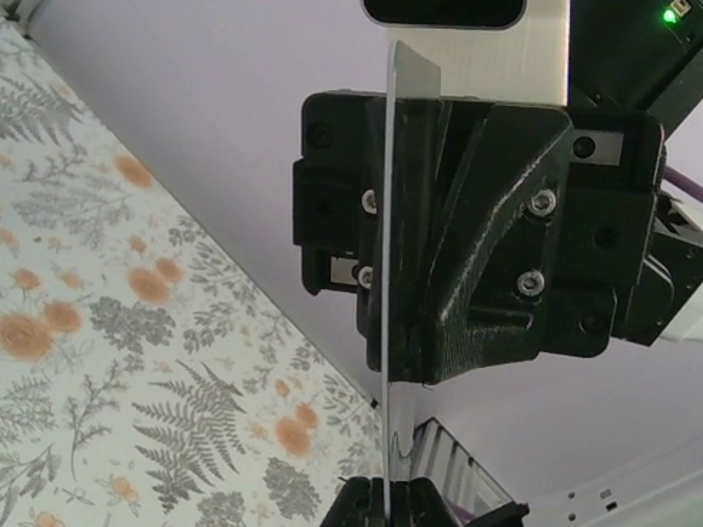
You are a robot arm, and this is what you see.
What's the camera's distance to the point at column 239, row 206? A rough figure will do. Approximately 79 centimeters.
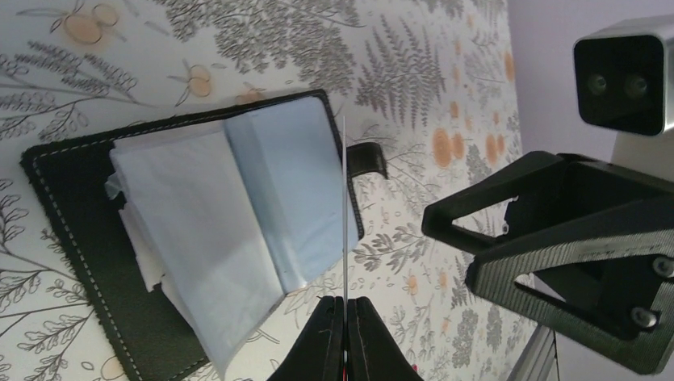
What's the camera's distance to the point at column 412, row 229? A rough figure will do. Approximately 30 centimeters.
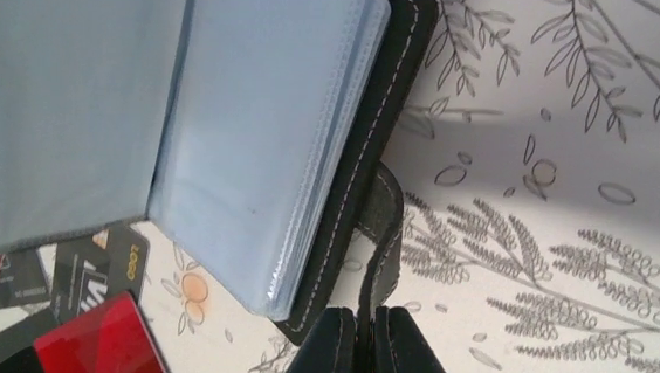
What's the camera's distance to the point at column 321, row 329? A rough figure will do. Approximately 8 centimeters.
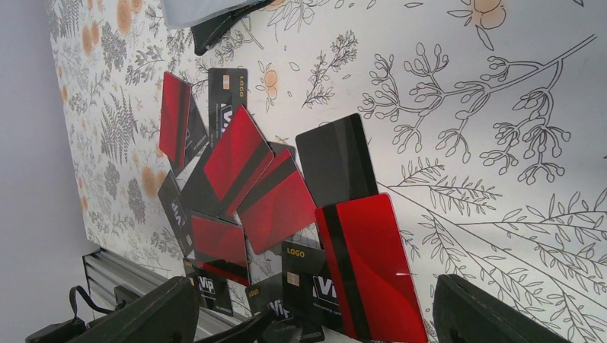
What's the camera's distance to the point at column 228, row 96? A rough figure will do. Approximately 27 centimeters.
